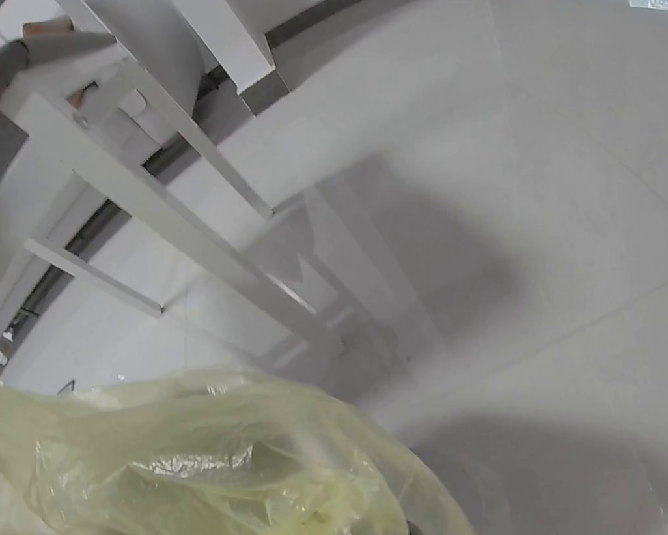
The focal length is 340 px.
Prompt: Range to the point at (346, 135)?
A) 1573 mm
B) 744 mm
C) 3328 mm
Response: B) 744 mm

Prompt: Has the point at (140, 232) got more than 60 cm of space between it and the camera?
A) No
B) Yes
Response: B) Yes

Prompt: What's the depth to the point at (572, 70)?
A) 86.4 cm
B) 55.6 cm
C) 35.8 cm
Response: B) 55.6 cm

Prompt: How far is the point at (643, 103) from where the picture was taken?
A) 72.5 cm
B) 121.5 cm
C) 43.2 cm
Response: C) 43.2 cm

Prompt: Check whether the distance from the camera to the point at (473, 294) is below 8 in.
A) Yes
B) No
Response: B) No

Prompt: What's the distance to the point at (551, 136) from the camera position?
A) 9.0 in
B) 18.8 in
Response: B) 18.8 in

